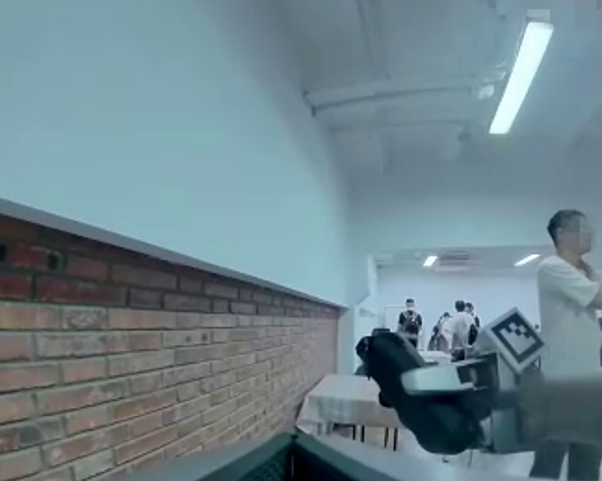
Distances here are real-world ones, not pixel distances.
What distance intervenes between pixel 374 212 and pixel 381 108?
4.169ft

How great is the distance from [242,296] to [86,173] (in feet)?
2.808

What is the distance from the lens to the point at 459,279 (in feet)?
17.144

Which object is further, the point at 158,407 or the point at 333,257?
the point at 333,257

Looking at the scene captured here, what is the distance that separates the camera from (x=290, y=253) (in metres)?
1.415

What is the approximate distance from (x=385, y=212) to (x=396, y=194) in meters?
0.280

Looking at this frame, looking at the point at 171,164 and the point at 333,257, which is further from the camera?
the point at 333,257

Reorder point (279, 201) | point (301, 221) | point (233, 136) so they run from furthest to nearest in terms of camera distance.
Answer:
point (301, 221)
point (279, 201)
point (233, 136)

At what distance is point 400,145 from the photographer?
10.750 feet

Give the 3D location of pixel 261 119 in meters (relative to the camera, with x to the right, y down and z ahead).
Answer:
(-0.168, -0.533, 1.219)

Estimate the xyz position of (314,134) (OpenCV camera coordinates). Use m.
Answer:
(0.109, -0.805, 2.142)

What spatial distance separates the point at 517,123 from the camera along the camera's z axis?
105.83 inches

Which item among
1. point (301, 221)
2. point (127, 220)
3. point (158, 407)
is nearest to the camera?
point (127, 220)

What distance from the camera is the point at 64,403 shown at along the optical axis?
1.333ft

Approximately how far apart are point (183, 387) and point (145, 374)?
16.9 centimetres

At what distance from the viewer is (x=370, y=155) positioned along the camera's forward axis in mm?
3258

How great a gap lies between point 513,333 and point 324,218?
192.6 centimetres

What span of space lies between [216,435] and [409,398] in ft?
3.007

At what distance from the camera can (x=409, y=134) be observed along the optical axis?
119.77 inches

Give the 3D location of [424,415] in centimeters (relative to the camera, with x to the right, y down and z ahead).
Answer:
(14.2, 18.8, 26.1)

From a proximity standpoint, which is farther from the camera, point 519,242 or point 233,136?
point 519,242

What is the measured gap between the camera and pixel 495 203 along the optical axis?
3027mm

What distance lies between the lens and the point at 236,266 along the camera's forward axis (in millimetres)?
915
